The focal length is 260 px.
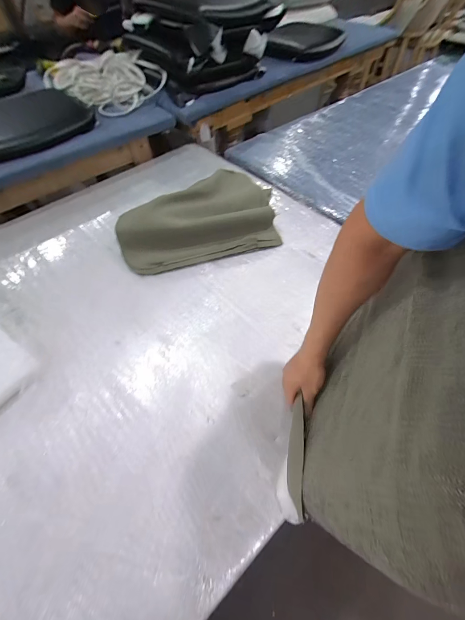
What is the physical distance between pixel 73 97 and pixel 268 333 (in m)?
1.22

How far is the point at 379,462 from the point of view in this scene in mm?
242

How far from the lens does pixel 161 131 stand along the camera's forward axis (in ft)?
3.48

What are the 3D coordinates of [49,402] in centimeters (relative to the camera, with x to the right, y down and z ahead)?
(-39.3, 20.0, 56.8)

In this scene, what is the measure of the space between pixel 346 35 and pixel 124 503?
2199 mm

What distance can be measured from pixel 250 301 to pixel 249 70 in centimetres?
120.1

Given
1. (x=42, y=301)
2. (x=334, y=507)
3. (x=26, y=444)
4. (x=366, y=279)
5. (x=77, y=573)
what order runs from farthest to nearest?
1. (x=42, y=301)
2. (x=26, y=444)
3. (x=77, y=573)
4. (x=366, y=279)
5. (x=334, y=507)

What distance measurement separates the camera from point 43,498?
475mm

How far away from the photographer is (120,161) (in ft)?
3.56

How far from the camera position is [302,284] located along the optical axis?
73.8cm

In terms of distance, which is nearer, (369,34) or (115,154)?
(115,154)

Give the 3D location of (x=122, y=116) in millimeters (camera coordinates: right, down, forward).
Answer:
(-431, -758, 1037)

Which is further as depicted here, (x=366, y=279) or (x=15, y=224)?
(x=15, y=224)

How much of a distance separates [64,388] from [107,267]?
0.36 metres

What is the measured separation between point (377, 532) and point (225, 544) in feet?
1.13

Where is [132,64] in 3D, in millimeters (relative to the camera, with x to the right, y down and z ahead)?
(-434, -1062, 1142)

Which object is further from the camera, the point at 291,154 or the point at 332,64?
the point at 332,64

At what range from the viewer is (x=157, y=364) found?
617 mm

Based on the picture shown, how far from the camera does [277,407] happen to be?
0.57 meters

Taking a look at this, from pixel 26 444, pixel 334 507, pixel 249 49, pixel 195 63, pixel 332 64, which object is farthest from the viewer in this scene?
pixel 332 64

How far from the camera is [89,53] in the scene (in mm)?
1379

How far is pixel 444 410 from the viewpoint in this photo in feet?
0.64

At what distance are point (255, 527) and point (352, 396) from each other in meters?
0.30
